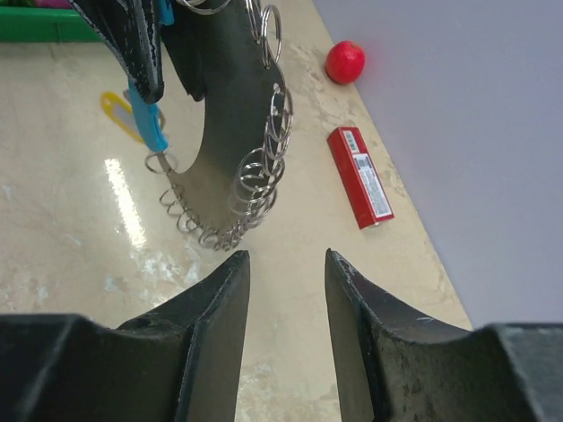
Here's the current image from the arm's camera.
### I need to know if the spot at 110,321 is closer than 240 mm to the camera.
No.

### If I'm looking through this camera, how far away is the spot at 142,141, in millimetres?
515

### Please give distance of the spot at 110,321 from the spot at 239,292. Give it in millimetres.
372

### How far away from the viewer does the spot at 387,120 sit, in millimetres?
715

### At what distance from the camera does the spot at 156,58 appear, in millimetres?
154

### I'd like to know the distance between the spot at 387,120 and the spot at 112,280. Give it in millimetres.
576

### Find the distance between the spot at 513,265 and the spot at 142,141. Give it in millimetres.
625

